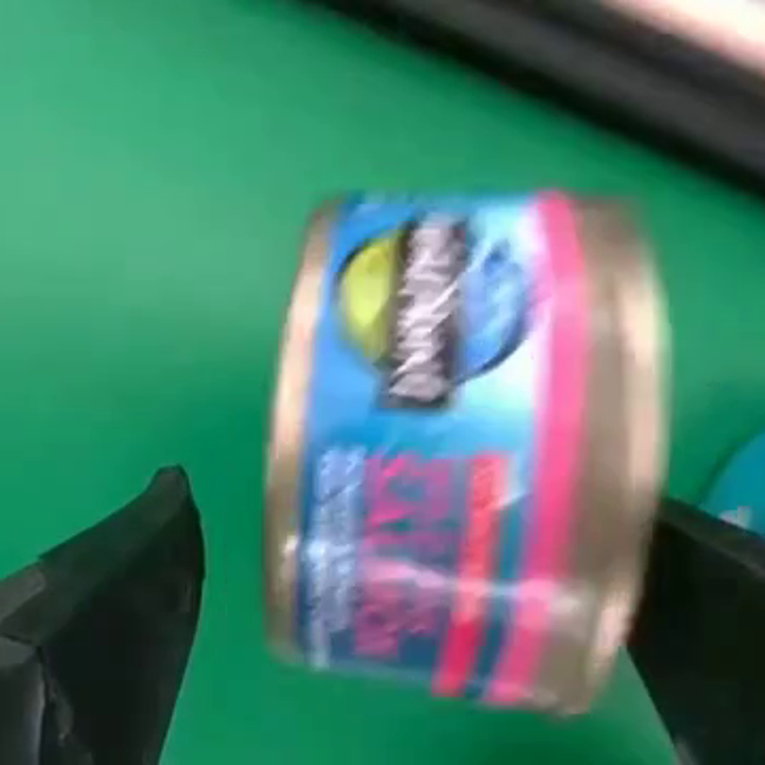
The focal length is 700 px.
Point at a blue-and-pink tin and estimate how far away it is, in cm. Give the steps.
Pixel: (468, 445)
Edge pixels: (273, 416), (663, 466)
Apparent size = sqrt((663 - 273)**2 + (466 - 416)**2) = 393 px
Physical size ~ 4.6 cm
Distance from the camera = focal length * physical size / apparent size = 700 * 4.6 / 393 = 8.2 cm
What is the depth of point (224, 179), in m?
0.160
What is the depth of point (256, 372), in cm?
16.1
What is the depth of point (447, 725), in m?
0.163
